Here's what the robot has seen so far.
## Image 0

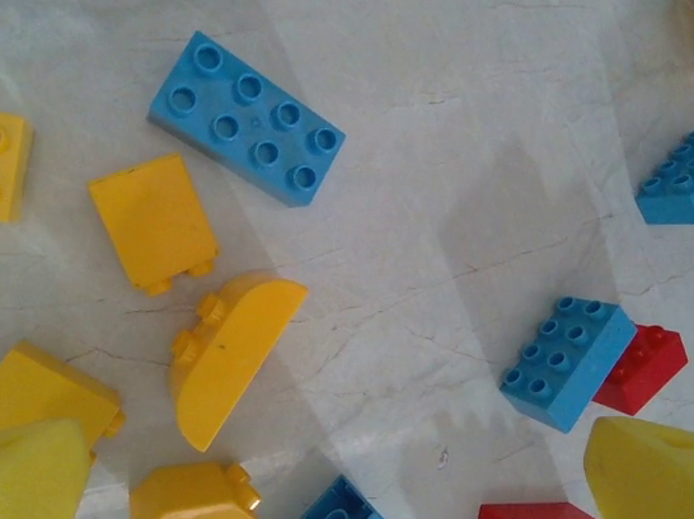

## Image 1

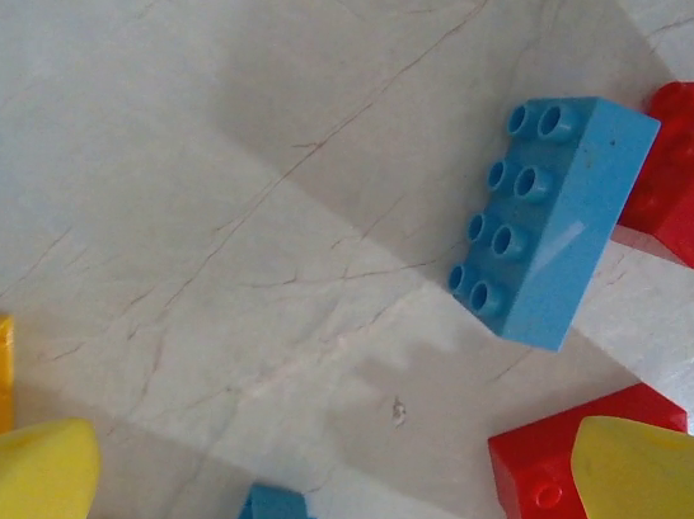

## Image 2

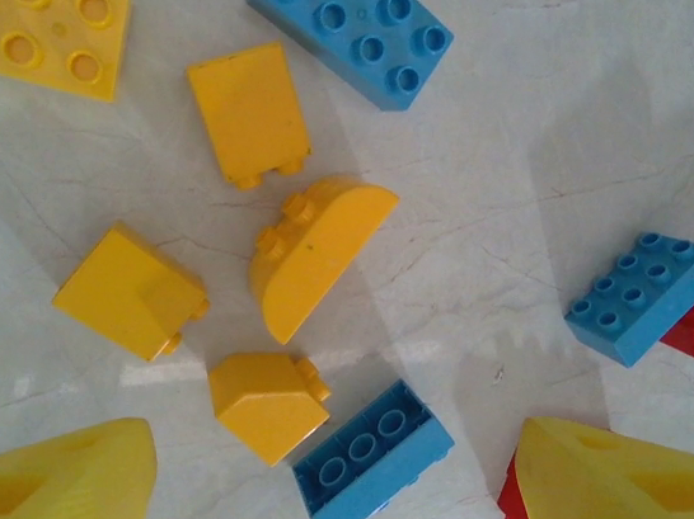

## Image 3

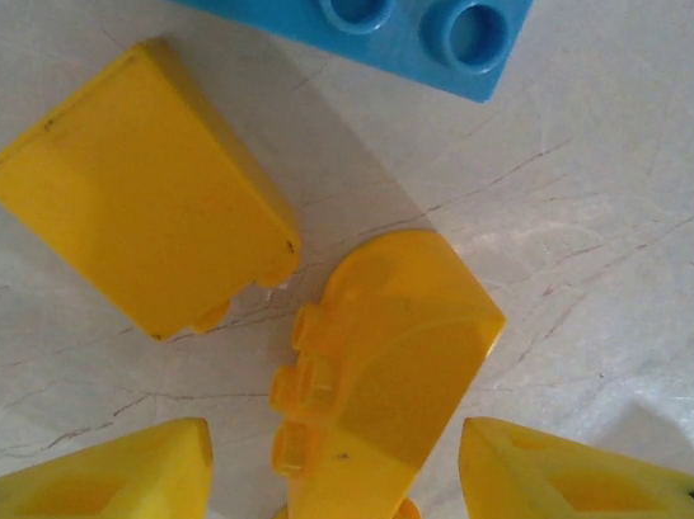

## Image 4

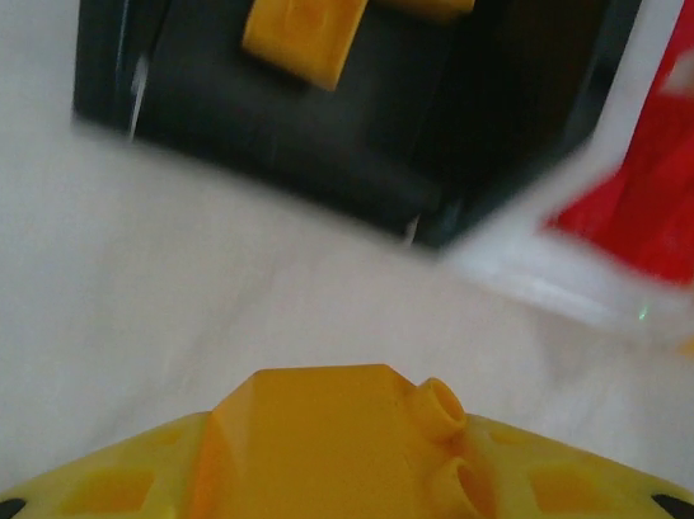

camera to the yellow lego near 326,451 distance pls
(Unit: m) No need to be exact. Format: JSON {"value_m": 0.07}
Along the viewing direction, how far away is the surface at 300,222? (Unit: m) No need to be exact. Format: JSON {"value_m": 0.19}
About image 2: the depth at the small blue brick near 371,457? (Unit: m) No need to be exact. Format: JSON {"value_m": 0.20}
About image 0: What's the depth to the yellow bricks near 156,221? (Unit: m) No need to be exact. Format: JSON {"value_m": 0.16}
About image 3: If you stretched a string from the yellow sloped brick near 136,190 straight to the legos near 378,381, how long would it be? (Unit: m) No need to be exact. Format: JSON {"value_m": 0.05}
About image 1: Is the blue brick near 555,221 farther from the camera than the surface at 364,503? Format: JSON {"value": false}
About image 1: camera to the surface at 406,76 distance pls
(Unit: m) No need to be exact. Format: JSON {"value_m": 0.14}
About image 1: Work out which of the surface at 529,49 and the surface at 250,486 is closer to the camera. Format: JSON {"value": "surface at 529,49"}
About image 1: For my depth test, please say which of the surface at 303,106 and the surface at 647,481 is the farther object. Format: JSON {"value": "surface at 303,106"}
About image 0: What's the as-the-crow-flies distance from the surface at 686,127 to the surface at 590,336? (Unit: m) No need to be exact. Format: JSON {"value_m": 0.16}
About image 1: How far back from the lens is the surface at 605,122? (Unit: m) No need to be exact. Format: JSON {"value_m": 0.12}
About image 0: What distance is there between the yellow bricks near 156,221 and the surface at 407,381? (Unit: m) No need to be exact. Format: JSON {"value_m": 0.13}
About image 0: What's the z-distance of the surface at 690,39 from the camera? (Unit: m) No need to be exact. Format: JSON {"value_m": 0.30}
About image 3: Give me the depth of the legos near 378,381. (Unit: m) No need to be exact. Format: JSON {"value_m": 0.08}
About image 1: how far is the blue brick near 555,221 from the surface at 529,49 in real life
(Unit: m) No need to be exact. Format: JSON {"value_m": 0.05}
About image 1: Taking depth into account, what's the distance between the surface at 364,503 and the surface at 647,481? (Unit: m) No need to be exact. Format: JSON {"value_m": 0.12}
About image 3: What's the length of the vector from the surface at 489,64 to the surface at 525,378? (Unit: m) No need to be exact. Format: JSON {"value_m": 0.09}
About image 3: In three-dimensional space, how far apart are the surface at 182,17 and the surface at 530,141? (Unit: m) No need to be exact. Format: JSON {"value_m": 0.07}
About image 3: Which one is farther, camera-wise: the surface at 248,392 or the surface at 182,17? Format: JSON {"value": "surface at 248,392"}
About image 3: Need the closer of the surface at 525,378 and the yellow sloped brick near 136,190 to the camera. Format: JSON {"value": "yellow sloped brick near 136,190"}
